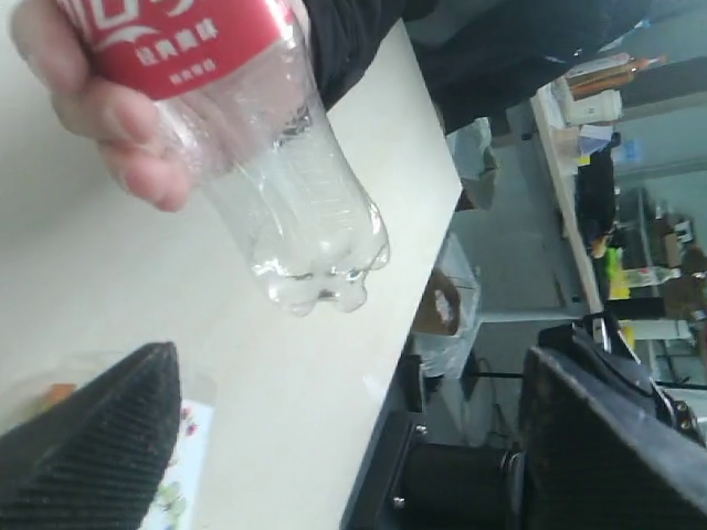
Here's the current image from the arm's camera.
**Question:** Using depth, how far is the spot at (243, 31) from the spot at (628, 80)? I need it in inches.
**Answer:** About 68.0 inches, straight-line.

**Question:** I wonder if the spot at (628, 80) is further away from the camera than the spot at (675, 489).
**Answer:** Yes.

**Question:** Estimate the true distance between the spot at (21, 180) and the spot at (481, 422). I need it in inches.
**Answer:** approx 107.8 inches

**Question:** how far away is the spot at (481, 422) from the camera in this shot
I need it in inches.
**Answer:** Looks like 106.3 inches.

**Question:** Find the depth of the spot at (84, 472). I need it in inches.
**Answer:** Maybe 3.2 inches.

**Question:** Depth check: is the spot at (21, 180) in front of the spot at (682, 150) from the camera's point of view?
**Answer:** Yes.

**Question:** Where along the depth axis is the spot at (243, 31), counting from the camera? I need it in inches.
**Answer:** The depth is 5.7 inches.

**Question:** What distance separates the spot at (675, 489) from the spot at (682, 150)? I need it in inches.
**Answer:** It's about 128.0 inches.

